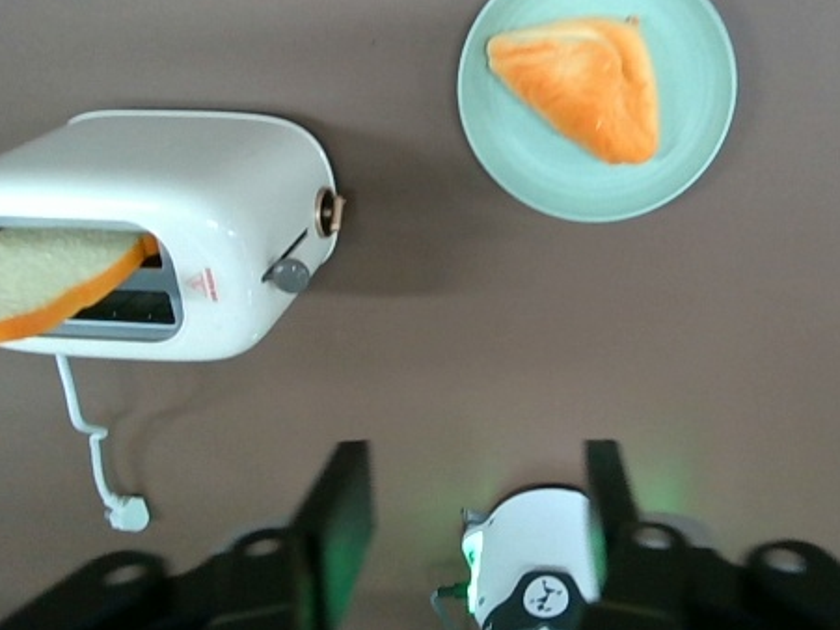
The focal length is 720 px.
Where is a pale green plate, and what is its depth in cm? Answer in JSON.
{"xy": [533, 163], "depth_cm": 56.2}
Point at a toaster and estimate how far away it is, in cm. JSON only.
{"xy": [235, 198], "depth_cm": 45.2}
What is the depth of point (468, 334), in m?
0.641
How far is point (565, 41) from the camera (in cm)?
49.4
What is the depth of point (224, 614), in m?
0.081
